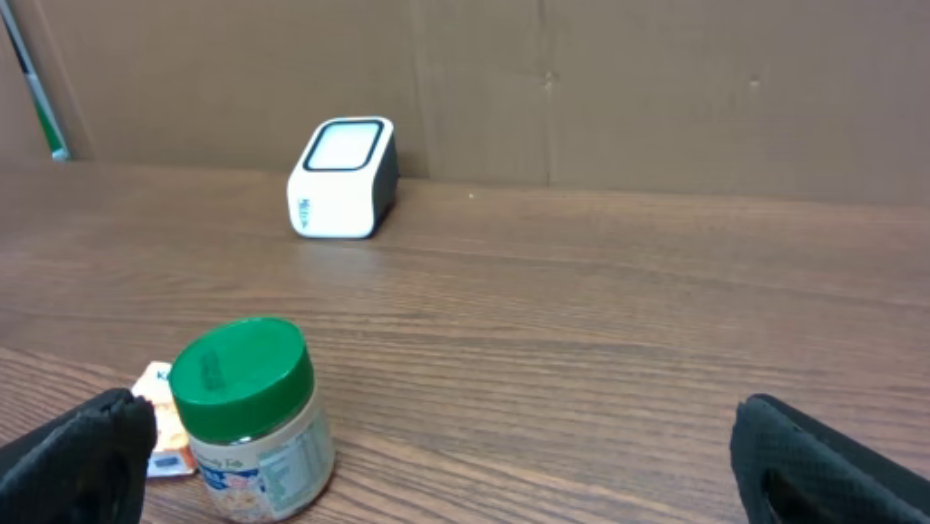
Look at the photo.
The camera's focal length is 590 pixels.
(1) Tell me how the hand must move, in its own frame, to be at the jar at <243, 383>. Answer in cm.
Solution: 9.7 centimeters to the left; 11.5 centimeters down; 13.8 centimeters forward
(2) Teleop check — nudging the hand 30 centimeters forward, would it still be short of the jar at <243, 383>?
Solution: No
